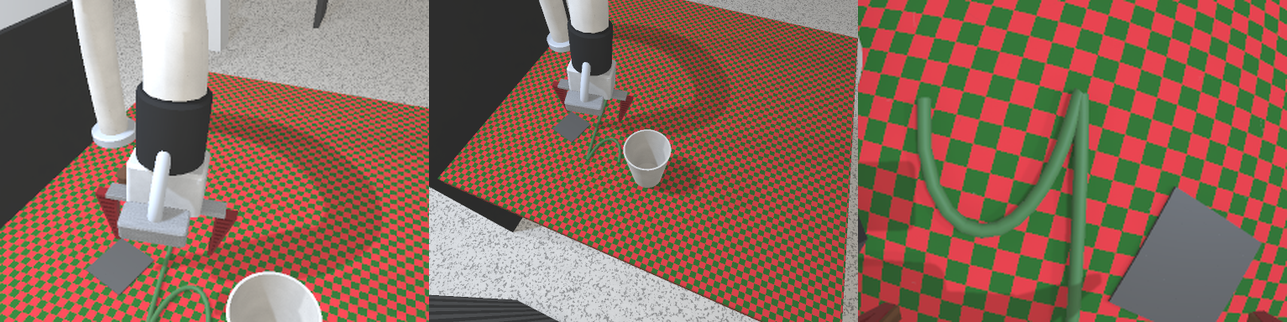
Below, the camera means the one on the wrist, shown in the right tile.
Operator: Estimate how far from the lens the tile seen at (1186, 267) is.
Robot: 162 mm
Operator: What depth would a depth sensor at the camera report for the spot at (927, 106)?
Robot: 143 mm
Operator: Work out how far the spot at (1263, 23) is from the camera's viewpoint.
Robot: 169 mm
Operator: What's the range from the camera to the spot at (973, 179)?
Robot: 151 mm
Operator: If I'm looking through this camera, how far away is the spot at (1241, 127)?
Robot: 167 mm
